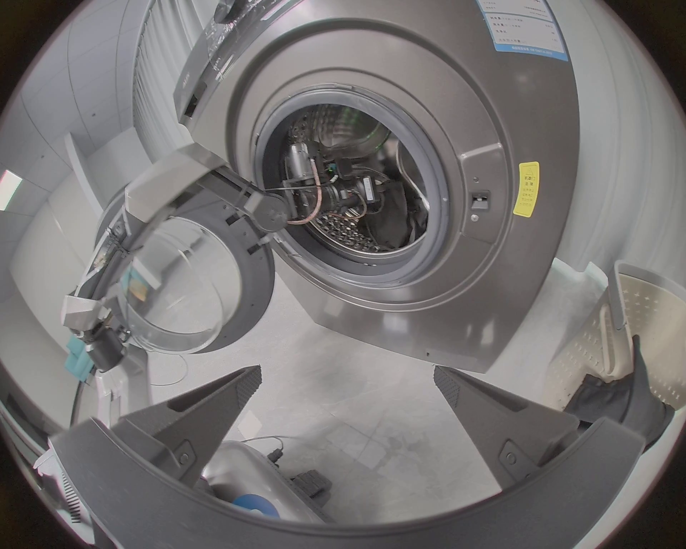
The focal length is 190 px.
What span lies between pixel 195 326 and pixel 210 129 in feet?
1.505

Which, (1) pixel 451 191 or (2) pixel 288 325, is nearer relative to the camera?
(1) pixel 451 191

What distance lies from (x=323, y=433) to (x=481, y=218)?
2.003 ft

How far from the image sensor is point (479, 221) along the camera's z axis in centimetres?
17.4

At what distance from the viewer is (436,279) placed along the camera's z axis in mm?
266

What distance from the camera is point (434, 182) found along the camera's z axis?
0.171m

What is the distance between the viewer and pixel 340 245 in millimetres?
430

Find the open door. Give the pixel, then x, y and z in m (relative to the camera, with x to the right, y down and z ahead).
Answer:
[178, 286], at (-0.374, 0.029, 0.333)

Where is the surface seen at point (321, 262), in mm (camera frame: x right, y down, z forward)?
(-49, -25, 398)

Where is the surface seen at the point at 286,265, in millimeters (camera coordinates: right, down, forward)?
(-148, -22, 466)

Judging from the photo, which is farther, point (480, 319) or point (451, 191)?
point (480, 319)

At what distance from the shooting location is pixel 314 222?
0.433m

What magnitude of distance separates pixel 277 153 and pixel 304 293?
383 millimetres

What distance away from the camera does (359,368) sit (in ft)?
1.793

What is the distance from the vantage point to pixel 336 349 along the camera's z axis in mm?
626

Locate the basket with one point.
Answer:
[643, 314]

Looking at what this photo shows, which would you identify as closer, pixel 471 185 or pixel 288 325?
pixel 471 185

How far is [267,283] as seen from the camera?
0.431 metres

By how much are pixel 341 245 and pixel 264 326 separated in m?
0.629
